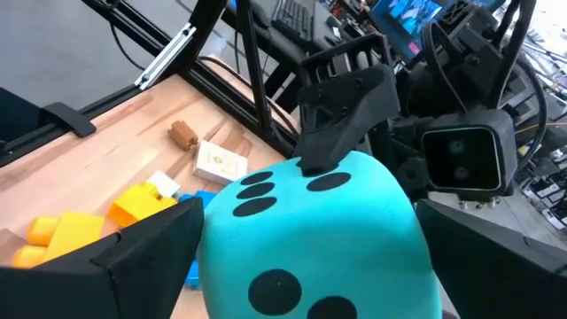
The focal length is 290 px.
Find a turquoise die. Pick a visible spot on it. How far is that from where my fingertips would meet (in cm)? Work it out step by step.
Where the fingertips would meet: at (311, 209), depth ≈ 10.9 cm
Turquoise die: at (314, 252), depth ≈ 8.9 cm
Forward = object depth - fingertip depth = 8.9 - 10.9 = -2.0 cm
Right of the fingertips ≈ -0.1 cm
Down from the fingertips ≈ 1.0 cm
Total distance = √(forward² + right² + down²) = √((-2.0)² + (-0.1)² + 1.0²) = 2.2 cm
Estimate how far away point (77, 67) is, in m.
1.263
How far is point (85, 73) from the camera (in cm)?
127.1
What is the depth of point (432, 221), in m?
0.096
